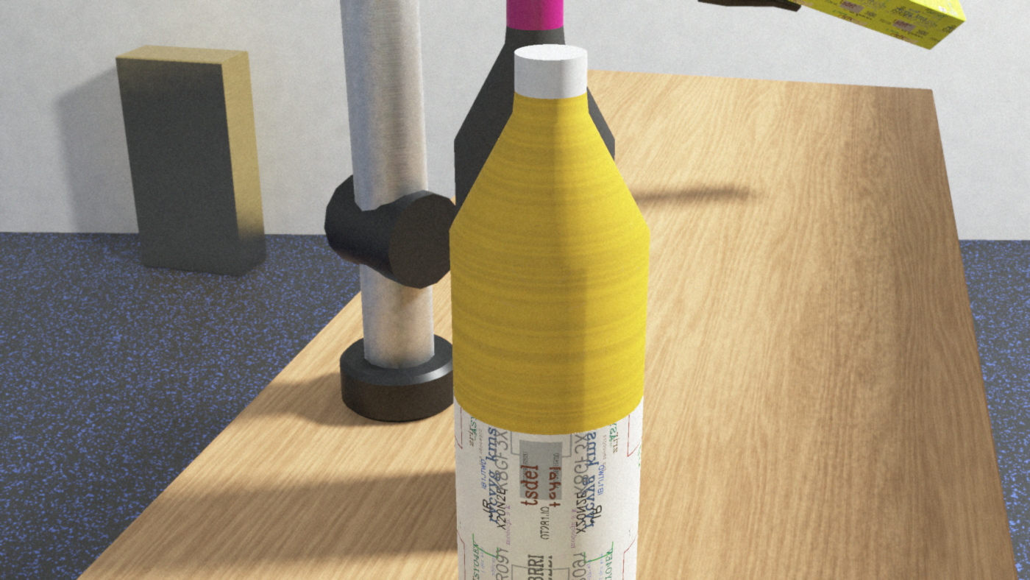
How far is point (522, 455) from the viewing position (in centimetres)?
53.0

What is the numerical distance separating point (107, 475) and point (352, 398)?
1858 millimetres

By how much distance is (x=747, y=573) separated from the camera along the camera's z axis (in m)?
0.69

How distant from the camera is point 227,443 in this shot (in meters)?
0.82

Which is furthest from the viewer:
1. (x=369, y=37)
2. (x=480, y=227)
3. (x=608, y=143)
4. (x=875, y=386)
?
(x=875, y=386)

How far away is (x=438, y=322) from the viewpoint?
39.46 inches

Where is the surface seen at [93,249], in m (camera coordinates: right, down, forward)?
(-1.291, -0.123, 3.722)

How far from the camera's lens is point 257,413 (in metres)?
0.86

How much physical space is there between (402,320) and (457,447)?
282 millimetres

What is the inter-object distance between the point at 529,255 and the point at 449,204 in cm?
32.6

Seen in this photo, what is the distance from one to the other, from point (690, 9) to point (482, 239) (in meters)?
3.17

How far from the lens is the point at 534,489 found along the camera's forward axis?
0.54 metres

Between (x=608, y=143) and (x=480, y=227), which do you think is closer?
(x=480, y=227)

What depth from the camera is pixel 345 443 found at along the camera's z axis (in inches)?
32.37

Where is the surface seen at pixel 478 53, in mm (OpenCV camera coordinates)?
(-108, -699, 3595)

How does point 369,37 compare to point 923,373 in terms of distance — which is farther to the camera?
point 923,373

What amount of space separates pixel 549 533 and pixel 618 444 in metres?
0.05

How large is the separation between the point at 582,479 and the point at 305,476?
0.30 m

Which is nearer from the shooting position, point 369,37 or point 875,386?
point 369,37

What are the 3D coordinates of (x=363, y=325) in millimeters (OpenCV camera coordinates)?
(-106, 25, 851)

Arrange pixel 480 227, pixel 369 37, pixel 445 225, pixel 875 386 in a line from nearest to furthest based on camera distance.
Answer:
pixel 480 227, pixel 369 37, pixel 445 225, pixel 875 386

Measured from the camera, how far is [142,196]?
3.50 metres

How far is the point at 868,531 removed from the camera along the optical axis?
0.72 m
